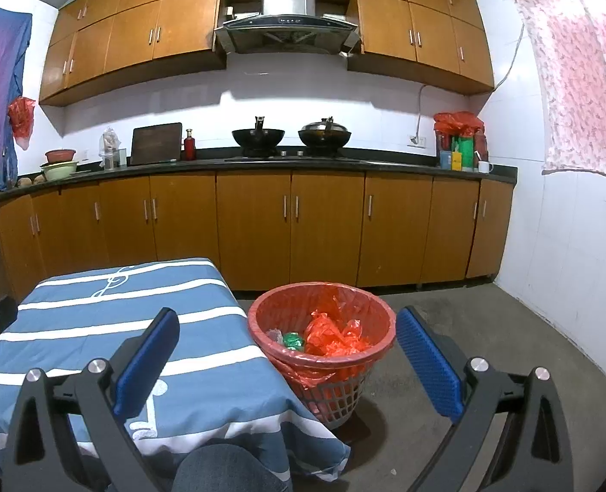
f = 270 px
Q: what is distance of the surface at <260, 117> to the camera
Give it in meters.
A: 1.30
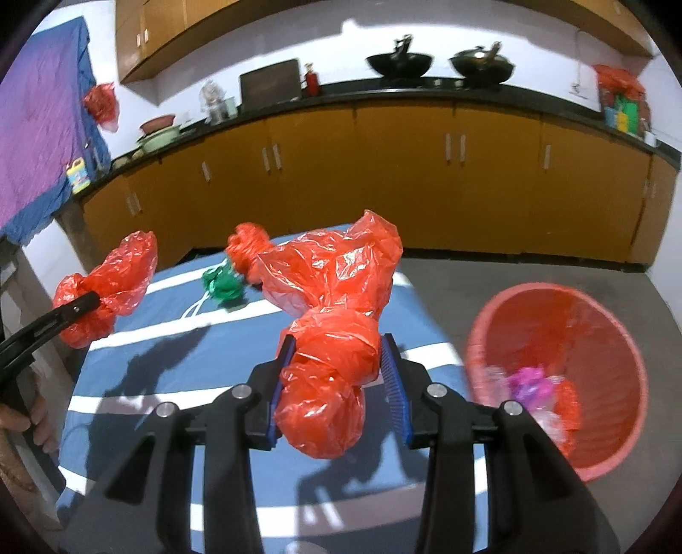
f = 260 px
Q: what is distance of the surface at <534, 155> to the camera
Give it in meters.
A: 0.73
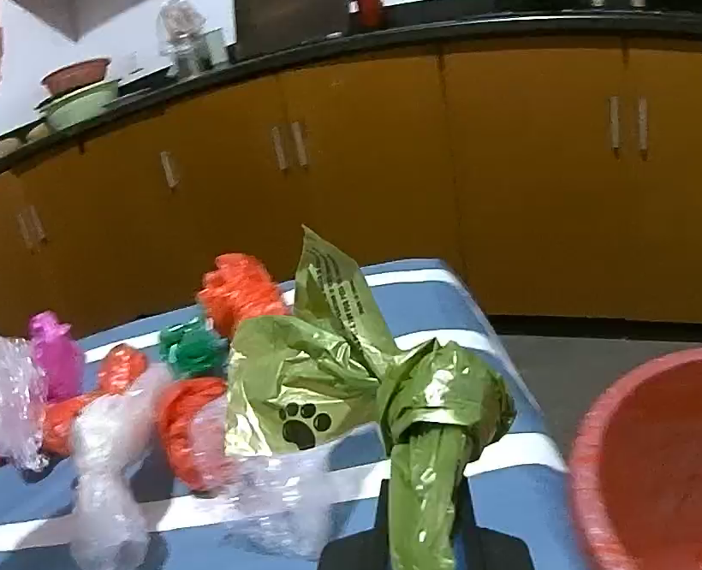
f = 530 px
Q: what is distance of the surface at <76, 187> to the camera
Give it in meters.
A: 1.48
